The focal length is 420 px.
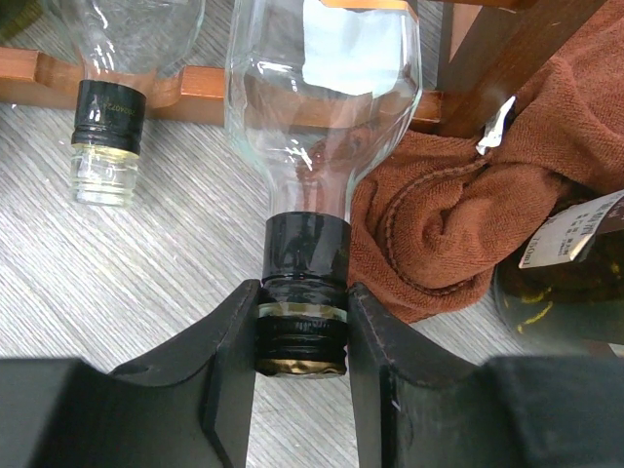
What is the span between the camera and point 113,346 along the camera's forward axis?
0.22m

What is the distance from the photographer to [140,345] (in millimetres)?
217

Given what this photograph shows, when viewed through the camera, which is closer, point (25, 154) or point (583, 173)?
point (583, 173)

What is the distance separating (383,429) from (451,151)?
143 mm

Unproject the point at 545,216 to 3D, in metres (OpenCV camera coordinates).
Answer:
(0.104, -0.008, 0.187)

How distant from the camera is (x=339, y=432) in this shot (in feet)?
0.69

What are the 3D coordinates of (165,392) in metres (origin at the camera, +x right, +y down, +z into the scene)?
(-0.018, 0.020, 0.052)

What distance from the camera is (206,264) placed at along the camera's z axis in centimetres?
22.2

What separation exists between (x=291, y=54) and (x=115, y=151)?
10.1 cm

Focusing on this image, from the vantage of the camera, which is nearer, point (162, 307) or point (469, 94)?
point (469, 94)

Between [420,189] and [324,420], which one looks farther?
[324,420]

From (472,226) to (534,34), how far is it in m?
0.09

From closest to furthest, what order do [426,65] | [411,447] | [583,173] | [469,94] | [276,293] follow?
[411,447] < [276,293] < [469,94] < [583,173] < [426,65]

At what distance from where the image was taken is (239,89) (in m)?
0.14

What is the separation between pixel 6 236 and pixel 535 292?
264 mm

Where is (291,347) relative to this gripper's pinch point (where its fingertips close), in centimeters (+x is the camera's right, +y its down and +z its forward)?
(-0.2, 1.3, -2.7)

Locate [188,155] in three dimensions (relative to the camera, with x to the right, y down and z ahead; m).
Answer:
(-0.067, -0.043, 0.231)

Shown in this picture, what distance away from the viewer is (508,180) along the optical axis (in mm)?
188

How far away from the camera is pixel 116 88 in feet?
0.61

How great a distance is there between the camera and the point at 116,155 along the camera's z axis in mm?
188

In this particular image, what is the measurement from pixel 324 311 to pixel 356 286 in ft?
0.05

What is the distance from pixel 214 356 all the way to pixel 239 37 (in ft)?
0.34

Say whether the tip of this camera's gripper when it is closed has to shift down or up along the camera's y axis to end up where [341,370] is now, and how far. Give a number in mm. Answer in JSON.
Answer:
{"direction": "down", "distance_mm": 21}

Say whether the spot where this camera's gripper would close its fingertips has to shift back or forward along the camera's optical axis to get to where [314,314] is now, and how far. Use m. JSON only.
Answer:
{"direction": "back", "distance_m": 0.025}

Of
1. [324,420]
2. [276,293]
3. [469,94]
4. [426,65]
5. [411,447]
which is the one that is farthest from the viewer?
[426,65]

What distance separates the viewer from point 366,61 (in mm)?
133

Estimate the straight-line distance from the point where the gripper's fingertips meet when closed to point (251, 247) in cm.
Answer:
8.0
